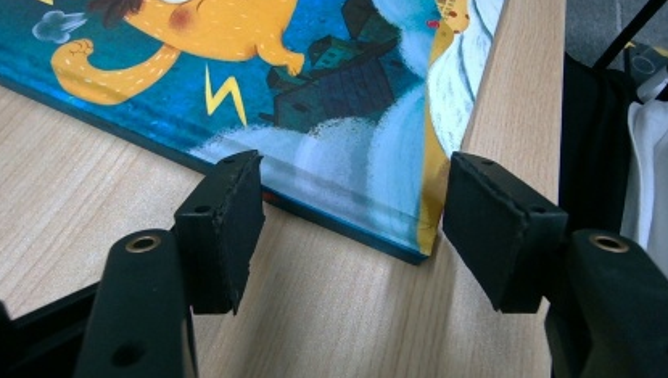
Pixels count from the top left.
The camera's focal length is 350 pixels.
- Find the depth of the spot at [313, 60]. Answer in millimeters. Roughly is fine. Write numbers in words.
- One hundred thirty-four millimetres.
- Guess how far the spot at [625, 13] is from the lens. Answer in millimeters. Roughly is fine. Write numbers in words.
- One thousand three hundred seventy-five millimetres.
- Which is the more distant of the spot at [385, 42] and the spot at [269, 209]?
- The spot at [385, 42].
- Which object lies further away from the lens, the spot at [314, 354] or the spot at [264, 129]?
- The spot at [264, 129].
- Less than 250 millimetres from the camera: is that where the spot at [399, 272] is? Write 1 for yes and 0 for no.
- 1
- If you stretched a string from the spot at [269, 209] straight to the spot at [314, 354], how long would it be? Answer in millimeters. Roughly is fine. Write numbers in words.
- Forty-three millimetres.
